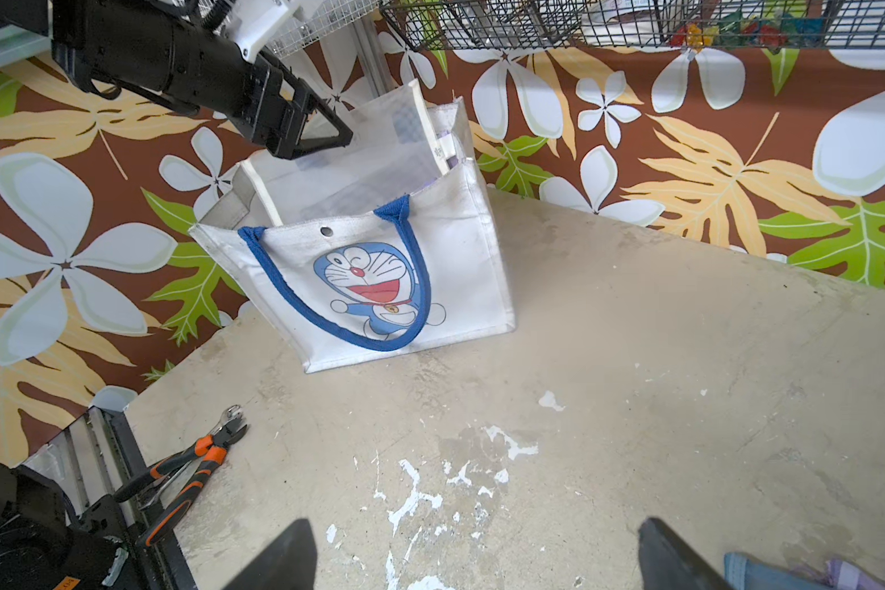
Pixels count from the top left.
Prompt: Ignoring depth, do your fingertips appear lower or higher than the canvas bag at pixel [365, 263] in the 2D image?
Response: Lower.

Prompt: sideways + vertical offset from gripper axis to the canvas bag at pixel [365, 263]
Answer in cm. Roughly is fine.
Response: Left 13 cm / down 5 cm.

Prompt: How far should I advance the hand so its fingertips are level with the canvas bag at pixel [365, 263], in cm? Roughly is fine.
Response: ~35 cm.

